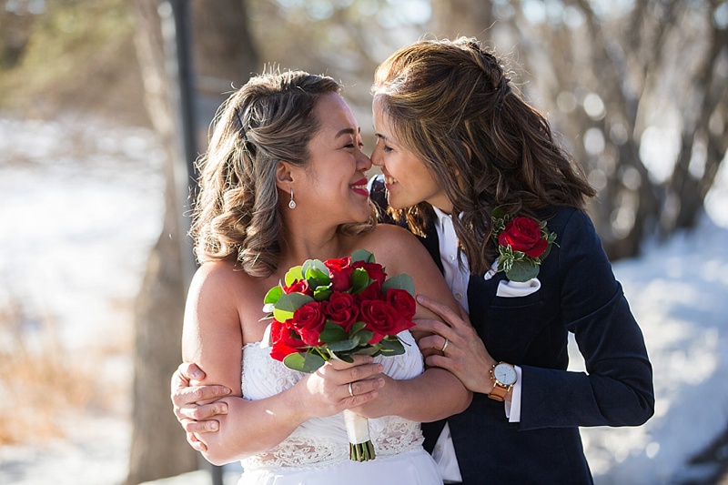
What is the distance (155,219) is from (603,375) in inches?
514

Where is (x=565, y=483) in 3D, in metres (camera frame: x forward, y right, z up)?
(2.65, 0.64, -0.77)

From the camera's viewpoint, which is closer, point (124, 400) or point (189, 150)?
point (189, 150)

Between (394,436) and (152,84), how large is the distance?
524cm

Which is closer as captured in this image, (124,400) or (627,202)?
(627,202)

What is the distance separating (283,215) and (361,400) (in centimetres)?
87

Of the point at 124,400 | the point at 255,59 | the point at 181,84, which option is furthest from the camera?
the point at 124,400

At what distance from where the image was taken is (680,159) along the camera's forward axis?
752cm

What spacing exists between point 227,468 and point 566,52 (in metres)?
5.02

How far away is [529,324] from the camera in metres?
2.59

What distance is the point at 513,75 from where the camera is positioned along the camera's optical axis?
9.68ft

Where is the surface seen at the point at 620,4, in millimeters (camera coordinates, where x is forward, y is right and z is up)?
(7480, 2304, 2145)

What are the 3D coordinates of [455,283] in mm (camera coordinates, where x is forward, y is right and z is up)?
(2789, 307, -137)

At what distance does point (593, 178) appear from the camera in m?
7.77

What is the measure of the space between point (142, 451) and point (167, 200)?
223 centimetres

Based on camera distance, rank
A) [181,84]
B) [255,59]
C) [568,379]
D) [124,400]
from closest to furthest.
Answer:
[568,379] < [181,84] < [255,59] < [124,400]

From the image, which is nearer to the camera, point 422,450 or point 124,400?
point 422,450

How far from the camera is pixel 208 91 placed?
4258mm

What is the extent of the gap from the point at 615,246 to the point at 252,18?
19.9ft

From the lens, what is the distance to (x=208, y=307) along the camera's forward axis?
260 cm

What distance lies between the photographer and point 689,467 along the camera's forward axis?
4395mm

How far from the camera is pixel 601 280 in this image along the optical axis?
2.44 metres

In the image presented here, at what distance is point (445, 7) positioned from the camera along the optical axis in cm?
747
